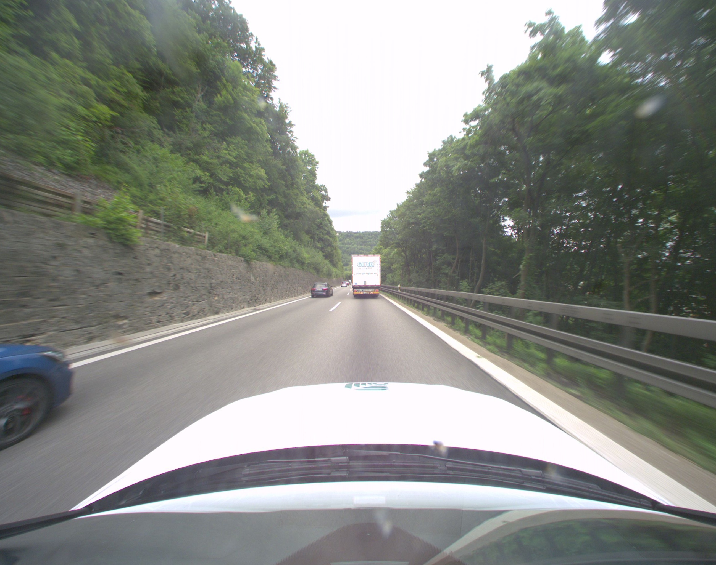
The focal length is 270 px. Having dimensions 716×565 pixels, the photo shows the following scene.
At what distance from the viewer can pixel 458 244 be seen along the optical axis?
25.7m

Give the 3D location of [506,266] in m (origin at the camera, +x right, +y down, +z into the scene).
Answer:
(12.65, -1.26, 23.64)

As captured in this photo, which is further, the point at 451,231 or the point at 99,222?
the point at 451,231

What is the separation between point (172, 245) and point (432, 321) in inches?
410

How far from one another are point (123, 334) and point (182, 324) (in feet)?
7.05

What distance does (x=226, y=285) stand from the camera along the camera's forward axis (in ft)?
44.9

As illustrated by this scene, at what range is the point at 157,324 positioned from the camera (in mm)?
8632

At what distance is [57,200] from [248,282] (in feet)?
31.3

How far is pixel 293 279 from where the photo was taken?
2806cm

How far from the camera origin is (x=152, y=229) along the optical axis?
10556 millimetres

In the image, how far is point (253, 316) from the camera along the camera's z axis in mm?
12162

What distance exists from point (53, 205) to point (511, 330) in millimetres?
12013

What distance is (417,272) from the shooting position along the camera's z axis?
39105 millimetres

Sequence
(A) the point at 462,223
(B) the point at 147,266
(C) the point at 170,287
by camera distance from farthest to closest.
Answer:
(A) the point at 462,223 > (C) the point at 170,287 > (B) the point at 147,266

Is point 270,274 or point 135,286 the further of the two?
point 270,274

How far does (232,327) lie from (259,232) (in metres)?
15.3

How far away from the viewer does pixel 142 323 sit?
26.7 feet

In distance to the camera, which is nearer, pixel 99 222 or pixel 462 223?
pixel 99 222

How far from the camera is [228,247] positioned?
15.8 meters

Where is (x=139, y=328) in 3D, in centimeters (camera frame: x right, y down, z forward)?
(-670, 140, 802)

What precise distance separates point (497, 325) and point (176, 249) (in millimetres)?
11603

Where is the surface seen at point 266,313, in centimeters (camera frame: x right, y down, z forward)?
(-466, 158, 1297)

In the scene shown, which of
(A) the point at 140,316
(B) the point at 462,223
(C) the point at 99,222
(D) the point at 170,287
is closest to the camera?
(C) the point at 99,222
